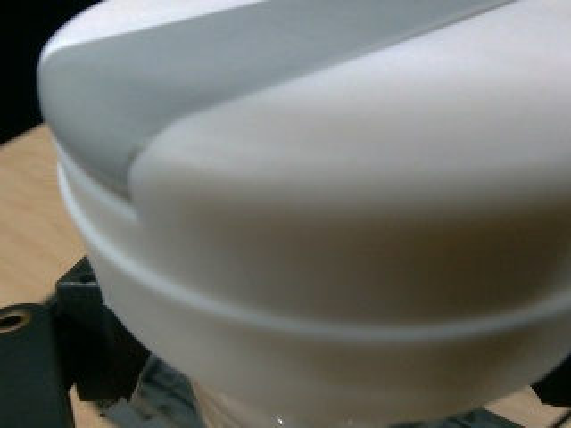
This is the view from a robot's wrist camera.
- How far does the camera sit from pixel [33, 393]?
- Approximately 4.9 cm
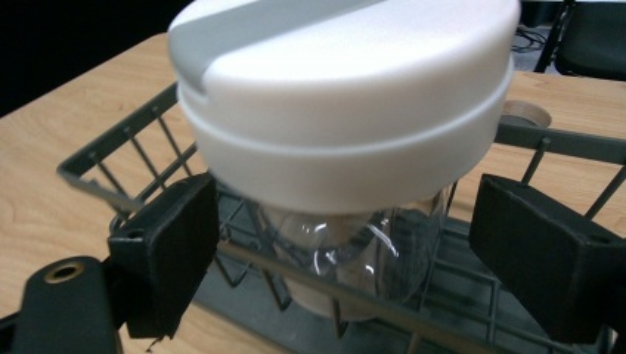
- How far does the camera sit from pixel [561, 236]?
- Approximately 6.5 cm
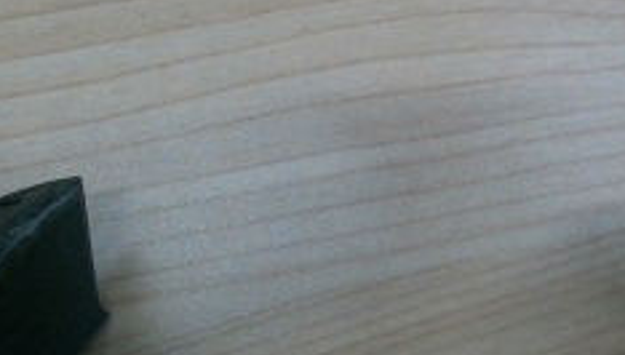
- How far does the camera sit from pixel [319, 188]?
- Approximately 13.1 cm
